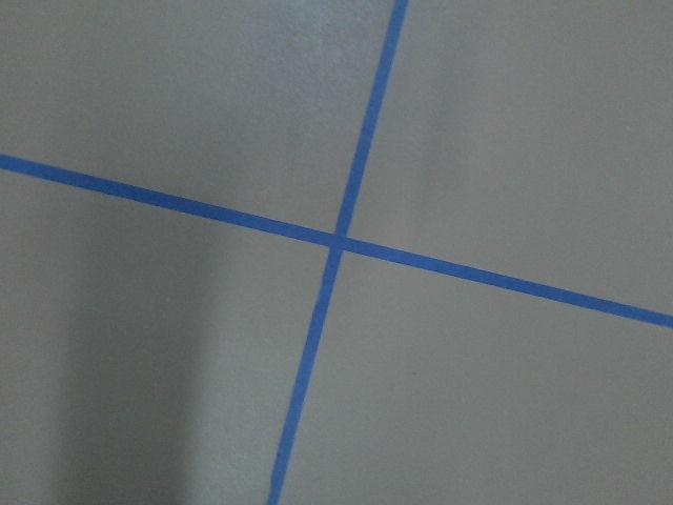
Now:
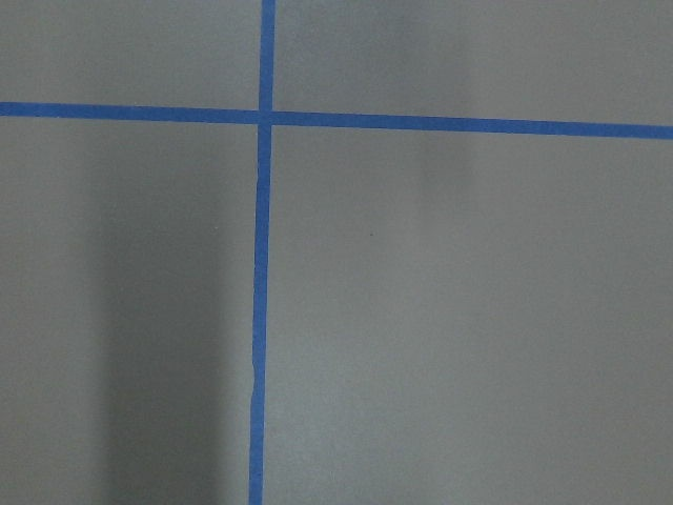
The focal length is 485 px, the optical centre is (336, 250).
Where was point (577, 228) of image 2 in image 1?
[600, 401]
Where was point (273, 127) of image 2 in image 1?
[344, 252]
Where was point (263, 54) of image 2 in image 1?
[350, 181]
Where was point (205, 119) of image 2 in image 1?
[281, 231]
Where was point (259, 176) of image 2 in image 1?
[320, 296]
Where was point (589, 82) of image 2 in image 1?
[635, 269]
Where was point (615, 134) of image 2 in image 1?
[649, 320]
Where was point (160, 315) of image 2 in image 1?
[192, 415]
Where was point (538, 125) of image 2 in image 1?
[585, 300]
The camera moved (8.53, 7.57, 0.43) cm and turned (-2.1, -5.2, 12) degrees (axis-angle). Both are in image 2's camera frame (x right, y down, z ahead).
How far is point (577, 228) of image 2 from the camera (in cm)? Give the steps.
In image 1: (600, 401)
Lens distortion: small
With the camera's turn undone = (600, 401) rotated by (2.1, 5.2, -12) degrees = (683, 325)
Disparity in x = 683 - 577 = 106 px
Pixels from centre = 683 - 336 = 347 px
Depth = (focal length * move right - pixels from centre * move ahead) / disparity = (485 * 8.53 - 347 * 0.43) / 106 = (4137.05 - 149.21) / 106 = 3987.84 / 106 = 37.6 cm
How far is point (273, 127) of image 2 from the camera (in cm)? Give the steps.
In image 1: (344, 252)
Lens distortion: small
With the camera's turn undone = (344, 252) rotated by (2.1, 5.2, -12) degrees = (386, 228)
Disparity in x = 386 - 273 = 113 px
Pixels from centre = 386 - 336 = 50 px
Depth = (focal length * move right - pixels from centre * move ahead) / disparity = (485 * 8.53 - 50 * 0.43) / 113 = (4137.05 - 21.5) / 113 = 4115.55 / 113 = 36.4 cm
